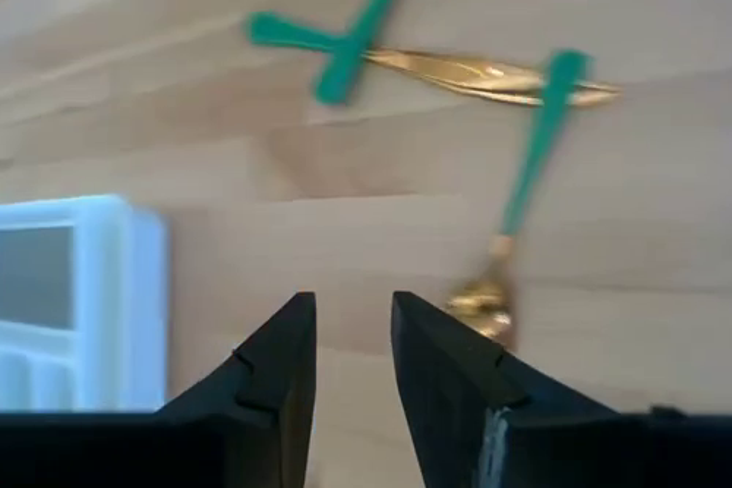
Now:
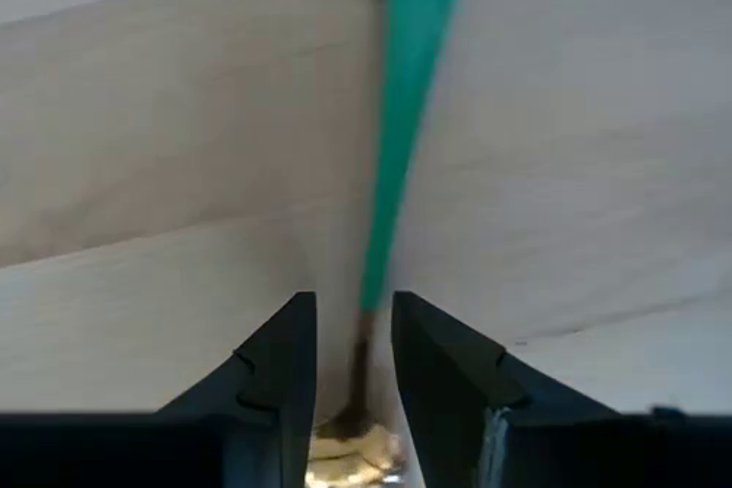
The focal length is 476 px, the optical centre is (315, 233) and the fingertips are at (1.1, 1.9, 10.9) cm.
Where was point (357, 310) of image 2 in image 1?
[500, 234]
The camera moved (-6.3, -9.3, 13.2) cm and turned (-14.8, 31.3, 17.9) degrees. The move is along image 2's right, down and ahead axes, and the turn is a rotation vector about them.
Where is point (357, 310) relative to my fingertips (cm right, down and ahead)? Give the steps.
Match in image 1: (500, 234)
Lens distortion: small
With the camera's turn undone = (500, 234) rotated by (14.8, -31.3, -17.9) degrees = (207, 94)
Shift in y = 94 - 310 = -216 px
Pixels from centre = 94 - 233 = -139 px
Depth = (focal length * move down - pixels from centre * move ahead) / shift = (476 * (-9.3) - (-139) * 13.2) / (-216) = (-4426.8 - (-1834.8)) / (-216) = -2592 / (-216) = 12.0 cm
Right of the camera = (x - centre x) * depth / focal length = (357 - 315) * 12.0 / 476 = 1.1 cm
Down from the camera = (y - centre y) * depth / focal length = (310 - 233) * 12.0 / 476 = 1.9 cm
From the fingertips = (right, down, depth) - fingertips = (1.1, 1.9, 12.0) - (1.1, 1.9, 10.9) = (0.0, 0.0, 1.1) cm
Between the fingers? maybe
